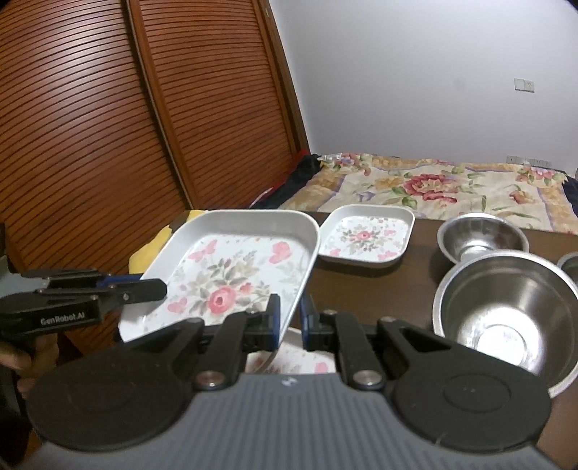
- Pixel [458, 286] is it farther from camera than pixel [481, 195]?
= No.
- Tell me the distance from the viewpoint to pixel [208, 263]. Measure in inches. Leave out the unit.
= 7.6
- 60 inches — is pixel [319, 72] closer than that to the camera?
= No.
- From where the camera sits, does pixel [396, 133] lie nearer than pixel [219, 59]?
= No.
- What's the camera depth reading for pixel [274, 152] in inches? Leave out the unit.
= 49.9
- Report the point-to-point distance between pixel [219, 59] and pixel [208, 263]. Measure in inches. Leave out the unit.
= 41.6
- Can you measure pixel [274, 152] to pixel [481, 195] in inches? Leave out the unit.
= 38.3
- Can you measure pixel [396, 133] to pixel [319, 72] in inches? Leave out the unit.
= 32.6
